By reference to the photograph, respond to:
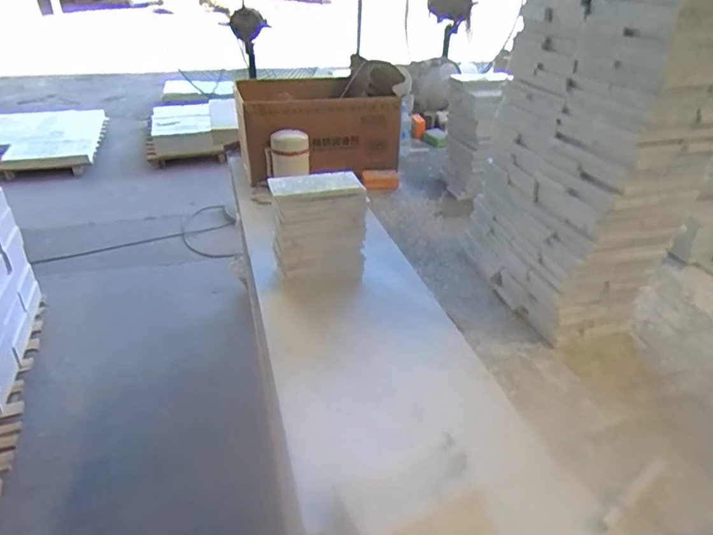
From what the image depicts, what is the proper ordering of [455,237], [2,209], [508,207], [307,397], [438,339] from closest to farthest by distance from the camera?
[307,397]
[438,339]
[508,207]
[455,237]
[2,209]

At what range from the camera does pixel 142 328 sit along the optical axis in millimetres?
2132

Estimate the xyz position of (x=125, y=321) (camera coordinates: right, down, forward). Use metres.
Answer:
(-0.991, 0.234, 2.158)

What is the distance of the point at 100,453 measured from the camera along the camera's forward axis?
158.9 cm

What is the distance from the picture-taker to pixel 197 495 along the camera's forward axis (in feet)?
4.771

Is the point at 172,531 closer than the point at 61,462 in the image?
Yes

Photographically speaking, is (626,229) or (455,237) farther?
(455,237)

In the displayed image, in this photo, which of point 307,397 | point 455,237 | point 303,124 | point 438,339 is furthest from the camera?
point 303,124

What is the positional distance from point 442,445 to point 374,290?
387mm

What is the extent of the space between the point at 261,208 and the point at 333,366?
563 millimetres

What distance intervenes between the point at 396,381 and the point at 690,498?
0.370 metres

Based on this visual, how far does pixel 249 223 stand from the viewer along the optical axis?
1180 millimetres

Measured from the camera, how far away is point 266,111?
4.051 ft

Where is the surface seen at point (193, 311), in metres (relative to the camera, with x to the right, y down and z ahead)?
(-0.726, 0.194, 2.234)

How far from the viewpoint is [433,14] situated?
2.246m

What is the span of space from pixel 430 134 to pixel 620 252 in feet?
3.361

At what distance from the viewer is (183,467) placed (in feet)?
5.113

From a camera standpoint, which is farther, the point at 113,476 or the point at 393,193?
the point at 113,476

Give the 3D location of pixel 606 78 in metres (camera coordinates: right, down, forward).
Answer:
(0.324, -0.246, 0.651)

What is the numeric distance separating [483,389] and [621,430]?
7.13 inches

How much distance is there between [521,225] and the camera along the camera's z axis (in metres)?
0.859

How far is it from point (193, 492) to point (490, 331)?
1.090 m

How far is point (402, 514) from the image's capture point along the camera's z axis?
1.681 feet
